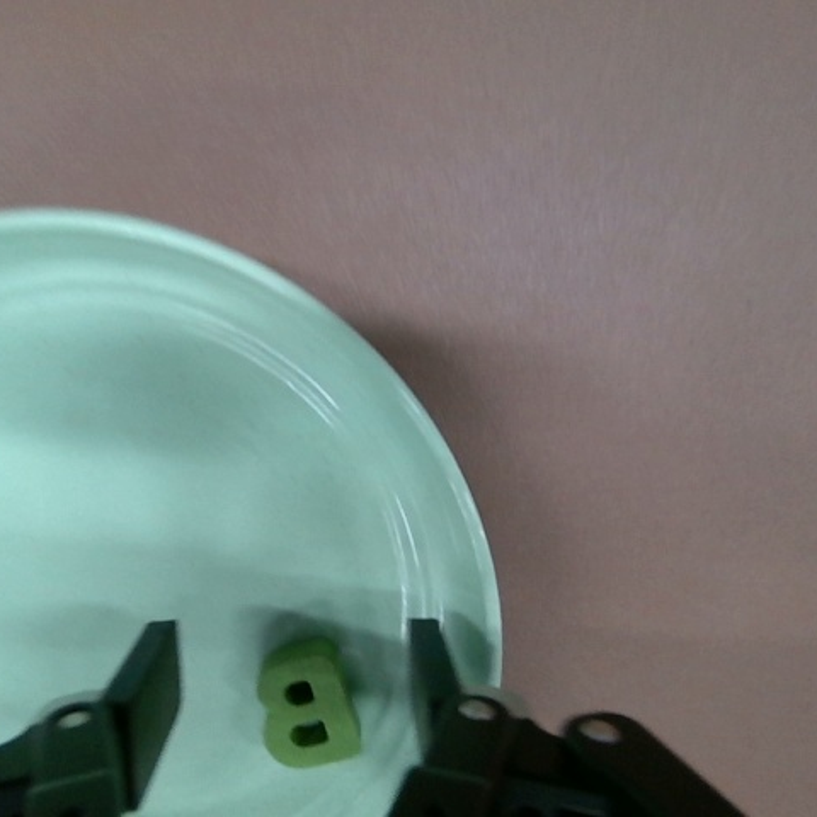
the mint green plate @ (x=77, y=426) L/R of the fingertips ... left
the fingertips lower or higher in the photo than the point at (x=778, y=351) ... lower
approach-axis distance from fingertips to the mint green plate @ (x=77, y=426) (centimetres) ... 1.0
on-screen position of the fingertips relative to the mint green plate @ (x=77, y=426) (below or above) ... below
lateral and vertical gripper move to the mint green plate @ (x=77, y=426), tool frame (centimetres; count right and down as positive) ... -5.5, -5.5
